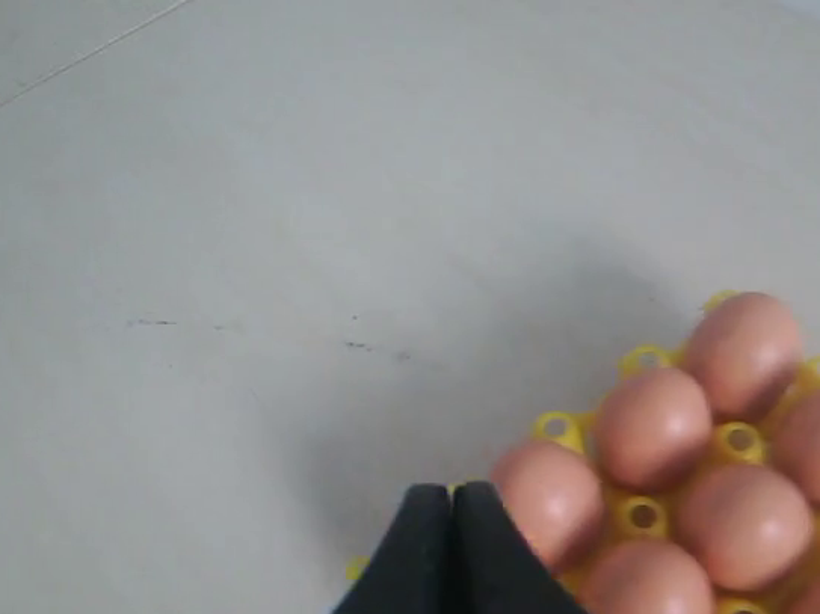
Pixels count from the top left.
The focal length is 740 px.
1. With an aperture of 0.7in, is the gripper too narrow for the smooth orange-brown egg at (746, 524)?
Yes.
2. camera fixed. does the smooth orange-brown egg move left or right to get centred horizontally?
left
